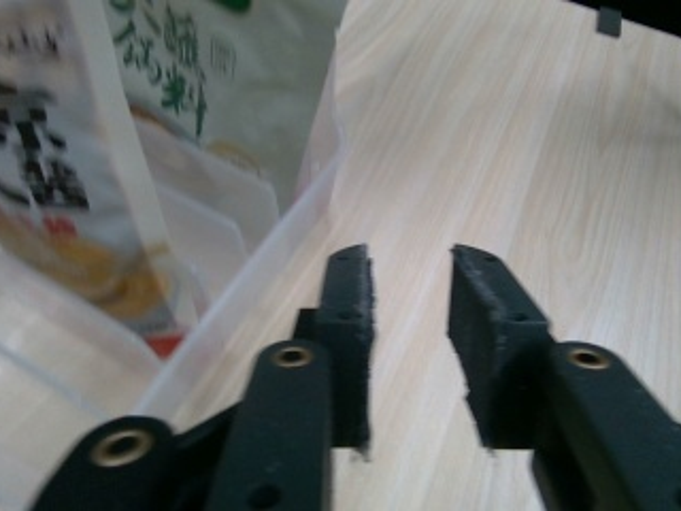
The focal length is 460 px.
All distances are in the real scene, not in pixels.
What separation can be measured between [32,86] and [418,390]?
0.176 metres

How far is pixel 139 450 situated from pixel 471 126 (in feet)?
0.984

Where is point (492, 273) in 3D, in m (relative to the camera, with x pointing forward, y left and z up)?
(0.092, -0.031, -0.004)

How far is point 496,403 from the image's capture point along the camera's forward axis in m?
0.077

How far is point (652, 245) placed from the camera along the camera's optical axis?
0.263 m

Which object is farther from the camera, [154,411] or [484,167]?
[484,167]

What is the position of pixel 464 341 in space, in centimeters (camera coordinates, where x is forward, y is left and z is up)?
(9.2, -2.5, -1.7)

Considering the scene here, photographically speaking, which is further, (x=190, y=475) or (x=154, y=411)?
(x=154, y=411)

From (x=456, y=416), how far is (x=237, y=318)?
0.351 feet

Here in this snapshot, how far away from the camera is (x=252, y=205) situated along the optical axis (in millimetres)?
205

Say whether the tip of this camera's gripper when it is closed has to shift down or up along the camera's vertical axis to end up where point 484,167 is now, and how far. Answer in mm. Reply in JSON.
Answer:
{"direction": "up", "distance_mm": 64}

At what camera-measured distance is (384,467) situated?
0.191 meters

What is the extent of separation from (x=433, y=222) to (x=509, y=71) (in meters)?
0.171

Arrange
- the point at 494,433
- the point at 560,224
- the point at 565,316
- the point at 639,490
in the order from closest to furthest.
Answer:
the point at 639,490 → the point at 494,433 → the point at 565,316 → the point at 560,224

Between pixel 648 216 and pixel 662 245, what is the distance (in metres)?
0.023

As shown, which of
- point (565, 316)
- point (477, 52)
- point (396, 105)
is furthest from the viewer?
point (477, 52)

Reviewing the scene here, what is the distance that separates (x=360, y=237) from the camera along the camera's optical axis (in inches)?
10.05

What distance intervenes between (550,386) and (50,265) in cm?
15.3

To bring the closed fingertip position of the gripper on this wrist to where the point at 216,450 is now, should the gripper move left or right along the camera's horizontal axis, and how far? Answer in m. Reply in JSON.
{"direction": "left", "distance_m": 0.035}

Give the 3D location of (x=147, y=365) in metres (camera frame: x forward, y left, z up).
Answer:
(0.208, 0.084, -0.048)

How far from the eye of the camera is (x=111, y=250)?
145 mm

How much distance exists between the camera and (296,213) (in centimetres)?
20.8

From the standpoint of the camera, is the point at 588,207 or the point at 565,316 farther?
the point at 588,207

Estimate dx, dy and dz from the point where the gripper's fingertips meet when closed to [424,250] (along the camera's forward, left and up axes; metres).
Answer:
(0.140, -0.030, 0.011)

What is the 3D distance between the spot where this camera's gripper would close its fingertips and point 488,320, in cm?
3.5

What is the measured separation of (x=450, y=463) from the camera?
0.631ft

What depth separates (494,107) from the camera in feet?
1.066
